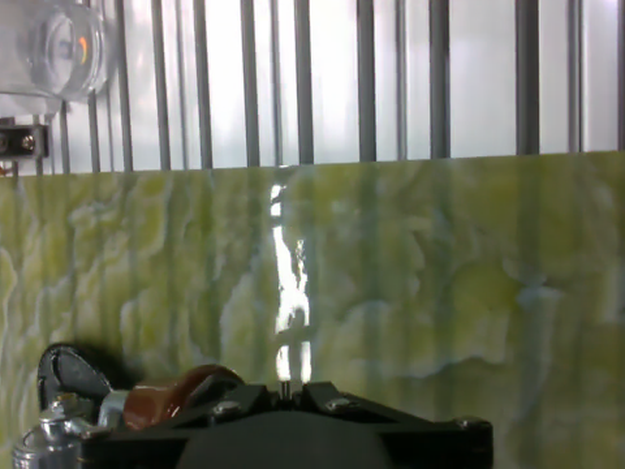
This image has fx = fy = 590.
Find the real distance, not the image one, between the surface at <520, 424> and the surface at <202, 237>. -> 8.5 in.
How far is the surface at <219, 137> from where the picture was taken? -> 14.5 in.
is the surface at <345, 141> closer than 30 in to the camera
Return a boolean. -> True
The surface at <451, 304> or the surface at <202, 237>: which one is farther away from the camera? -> The surface at <202, 237>.
